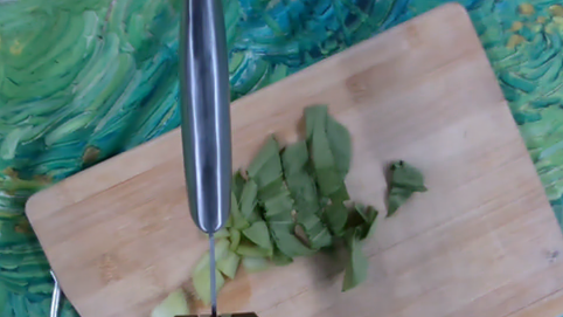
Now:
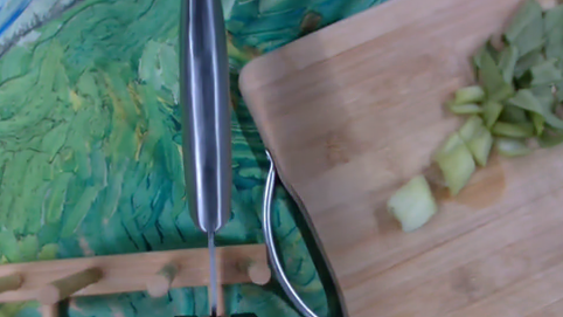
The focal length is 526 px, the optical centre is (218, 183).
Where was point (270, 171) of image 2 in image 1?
[55, 287]
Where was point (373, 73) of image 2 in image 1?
[137, 205]
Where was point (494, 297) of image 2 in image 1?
out of view
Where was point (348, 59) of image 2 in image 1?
[118, 192]
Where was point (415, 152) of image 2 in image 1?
[173, 272]
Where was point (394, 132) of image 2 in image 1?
[155, 256]
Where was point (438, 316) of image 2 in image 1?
out of view
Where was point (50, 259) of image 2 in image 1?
out of view
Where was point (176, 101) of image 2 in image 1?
out of view
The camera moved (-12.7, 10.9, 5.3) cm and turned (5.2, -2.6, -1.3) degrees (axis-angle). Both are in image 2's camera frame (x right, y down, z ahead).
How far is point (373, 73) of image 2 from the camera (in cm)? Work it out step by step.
Match in image 1: (137, 205)
Lens distortion: small
With the camera's turn undone = (137, 205) rotated by (-5.2, 2.6, 1.3) degrees = (160, 251)
Shift in x = 160 - 373 = -213 px
Pixels from centre = 160 - 218 = -58 px
Depth = (focal length * move right - pixels from centre * move ahead) / shift = (526 * (-12.7) - (-58) * 5.3) / (-213) = (-6680.2 - (-307.4)) / (-213) = -6372.8 / (-213) = 29.9 cm
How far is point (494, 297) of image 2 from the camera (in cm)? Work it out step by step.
Match in image 1: out of view, so can't triangulate
Estimated depth ~ 29.0 cm
